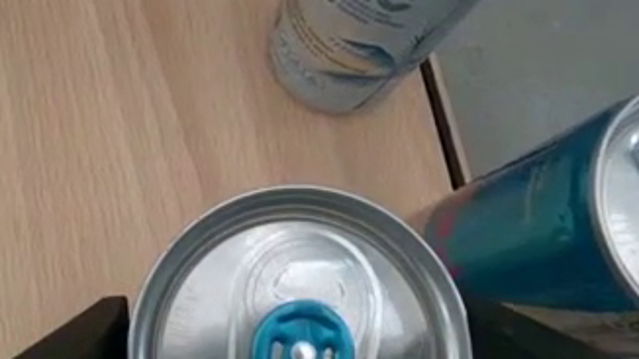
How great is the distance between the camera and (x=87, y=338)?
81 millimetres

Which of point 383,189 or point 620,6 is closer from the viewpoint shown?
point 383,189

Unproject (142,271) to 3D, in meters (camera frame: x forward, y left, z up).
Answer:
(0.227, 0.066, -0.034)

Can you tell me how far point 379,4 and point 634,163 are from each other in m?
0.088

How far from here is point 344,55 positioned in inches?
8.49

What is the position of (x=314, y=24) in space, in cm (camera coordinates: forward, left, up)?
(21.4, 0.2, 5.0)

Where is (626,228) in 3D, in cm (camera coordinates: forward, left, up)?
(12.0, -5.3, -0.9)

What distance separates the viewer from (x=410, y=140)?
274 mm

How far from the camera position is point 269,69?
10.55 inches

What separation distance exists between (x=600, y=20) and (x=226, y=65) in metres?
1.433

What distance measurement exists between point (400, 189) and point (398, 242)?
16.4cm

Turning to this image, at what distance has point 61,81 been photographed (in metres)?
0.239

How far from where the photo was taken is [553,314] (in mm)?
135

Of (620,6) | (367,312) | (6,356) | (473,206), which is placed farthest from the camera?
(620,6)

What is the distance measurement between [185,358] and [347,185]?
0.171 metres

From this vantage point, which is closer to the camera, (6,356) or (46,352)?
(46,352)

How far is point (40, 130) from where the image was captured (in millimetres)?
231

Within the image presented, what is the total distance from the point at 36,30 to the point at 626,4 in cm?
155.2

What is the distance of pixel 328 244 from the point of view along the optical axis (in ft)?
0.334

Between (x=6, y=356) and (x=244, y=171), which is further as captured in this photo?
(x=244, y=171)

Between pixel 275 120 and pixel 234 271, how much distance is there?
0.168 m

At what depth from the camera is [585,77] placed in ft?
4.767

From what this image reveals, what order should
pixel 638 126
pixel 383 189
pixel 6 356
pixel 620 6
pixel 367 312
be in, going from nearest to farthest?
pixel 367 312, pixel 638 126, pixel 6 356, pixel 383 189, pixel 620 6
